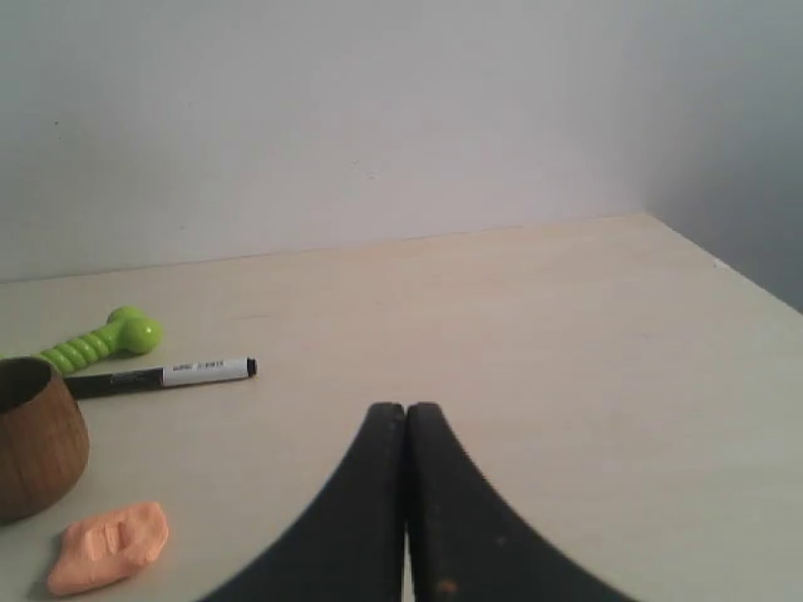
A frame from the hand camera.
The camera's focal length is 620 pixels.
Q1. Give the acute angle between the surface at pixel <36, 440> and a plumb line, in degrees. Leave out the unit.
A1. 5

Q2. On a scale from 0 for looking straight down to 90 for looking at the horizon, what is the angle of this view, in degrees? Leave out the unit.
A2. 61

